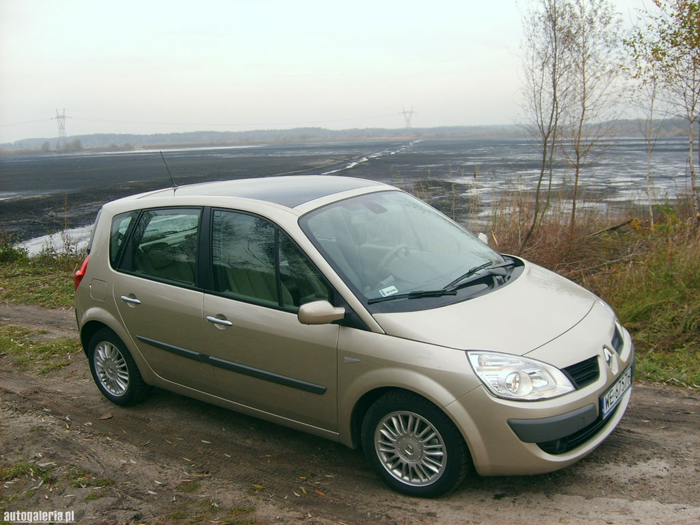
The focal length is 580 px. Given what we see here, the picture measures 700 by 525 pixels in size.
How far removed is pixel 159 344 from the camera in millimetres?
4391

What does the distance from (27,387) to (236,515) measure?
3.24 m

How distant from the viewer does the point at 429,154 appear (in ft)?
162

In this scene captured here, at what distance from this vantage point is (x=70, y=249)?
10.8 metres

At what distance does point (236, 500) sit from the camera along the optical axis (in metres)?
3.47

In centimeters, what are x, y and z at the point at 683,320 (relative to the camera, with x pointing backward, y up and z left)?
(-569, -57, -328)

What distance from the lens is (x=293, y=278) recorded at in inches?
145

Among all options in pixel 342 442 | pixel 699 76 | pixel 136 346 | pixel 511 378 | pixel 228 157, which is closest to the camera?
pixel 511 378

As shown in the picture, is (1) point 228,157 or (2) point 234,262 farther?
(1) point 228,157

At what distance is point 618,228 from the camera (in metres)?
10.3

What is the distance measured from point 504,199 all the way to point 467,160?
2836 cm

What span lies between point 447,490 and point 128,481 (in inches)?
80.8

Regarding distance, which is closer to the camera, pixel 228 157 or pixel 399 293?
pixel 399 293

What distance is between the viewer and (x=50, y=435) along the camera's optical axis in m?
4.46

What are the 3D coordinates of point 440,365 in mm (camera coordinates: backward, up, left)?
(-3094, -549, -483)

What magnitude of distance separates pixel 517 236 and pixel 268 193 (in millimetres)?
6996

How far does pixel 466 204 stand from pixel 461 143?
63.8 metres

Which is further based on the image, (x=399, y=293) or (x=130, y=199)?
(x=130, y=199)

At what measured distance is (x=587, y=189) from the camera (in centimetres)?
1705

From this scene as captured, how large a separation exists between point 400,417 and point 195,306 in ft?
5.51

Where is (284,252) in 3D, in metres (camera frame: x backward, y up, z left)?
(-3.74, 0.06, 0.43)

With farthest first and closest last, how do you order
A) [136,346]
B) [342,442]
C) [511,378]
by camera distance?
[136,346]
[342,442]
[511,378]

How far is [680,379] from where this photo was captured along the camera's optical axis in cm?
481
